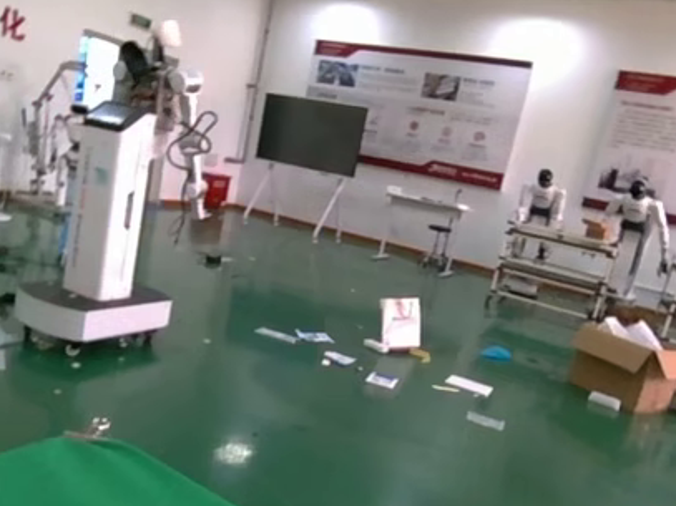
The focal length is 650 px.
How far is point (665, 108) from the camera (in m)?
6.80
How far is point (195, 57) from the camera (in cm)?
817.3
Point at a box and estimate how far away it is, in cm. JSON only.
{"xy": [620, 367], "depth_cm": 388.4}
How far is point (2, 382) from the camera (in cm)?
266.8
